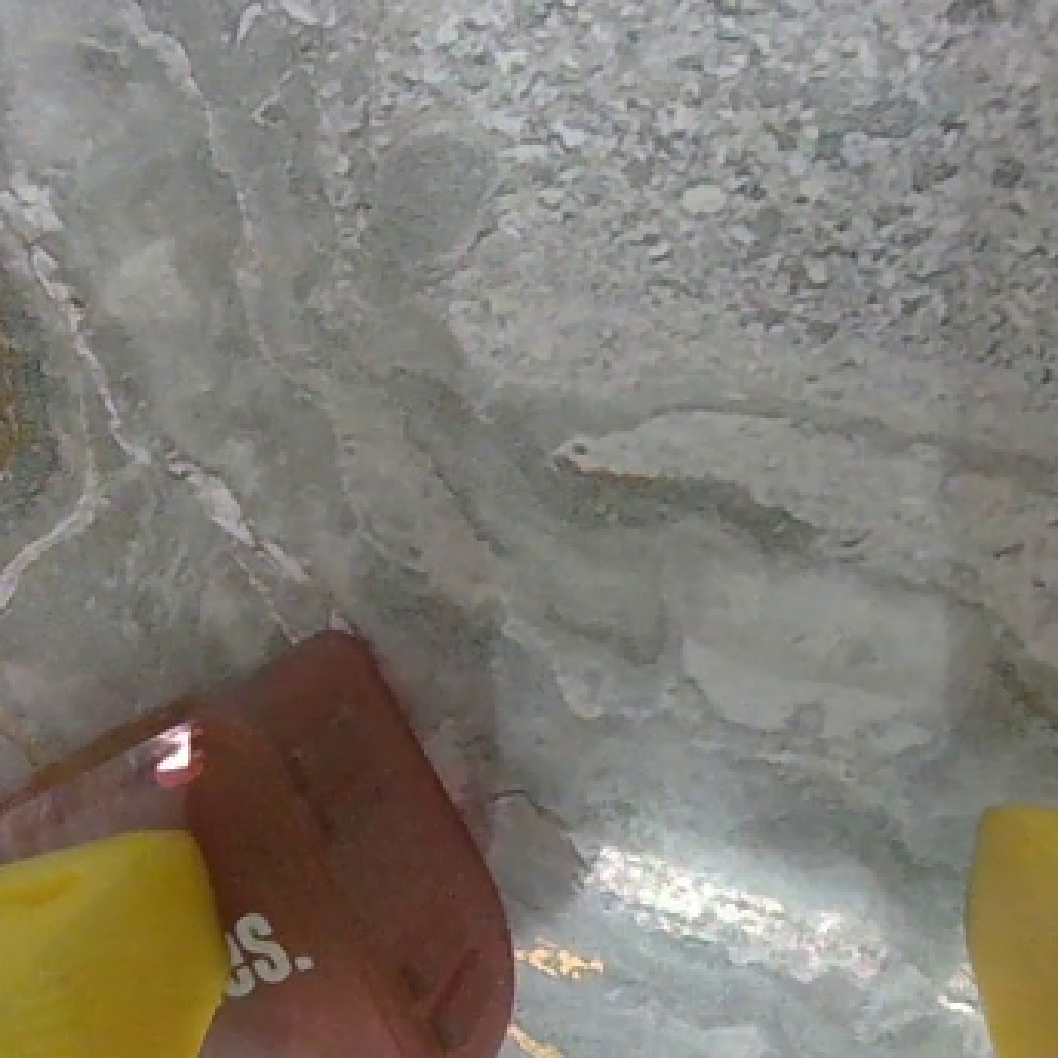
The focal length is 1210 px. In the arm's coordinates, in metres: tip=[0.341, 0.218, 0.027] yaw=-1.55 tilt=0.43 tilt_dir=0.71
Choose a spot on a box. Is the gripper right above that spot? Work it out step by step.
Box: at (339, 865)
Where the gripper would land: (628, 802)
Gap right in the picture ≈ -0.018 m
Gap up in the picture ≈ 0.002 m
Picture right, in the arm's axes = (cos(yaw), sin(yaw)) = (cos(-1.55), sin(-1.55)) = (0.021, -1.000)
Picture up, in the arm's axes = (-sin(yaw), cos(yaw)) = (1.000, 0.021)
Move = gap right * picture right + gap up * picture up = -0.018 * (0.021, -1.000) + 0.002 * (1.000, 0.021) = (0.002, 0.018) m
Target = tip + move = (0.341, 0.218) + (0.002, 0.018) = (0.343, 0.236) m
Length of the move = sqrt(0.002^2 + 0.018^2) = 0.018 m
Lined up (within 0.02 m)? 0.018 < 0.02, so yes
